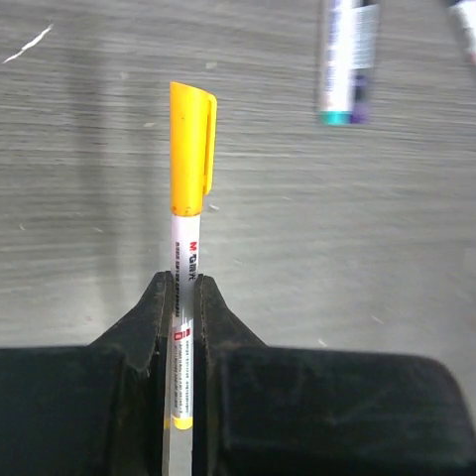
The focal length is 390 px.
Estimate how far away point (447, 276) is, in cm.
27.5
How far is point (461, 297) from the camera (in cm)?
28.4
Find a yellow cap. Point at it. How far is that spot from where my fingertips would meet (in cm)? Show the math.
Where the fingertips would meet: pixel (179, 283), depth ≈ 14.9 cm
Yellow cap: pixel (192, 106), depth ≈ 11.5 cm
Ahead = object depth - fingertip depth = 11.5 - 14.9 = -3.4 cm
Right of the fingertips ≈ 0.4 cm
Down from the fingertips ≈ -5.6 cm
Straight-line distance = √(ahead² + right² + down²) = √((-3.4)² + 0.4² + (-5.6)²) = 6.6 cm
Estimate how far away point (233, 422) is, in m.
0.035
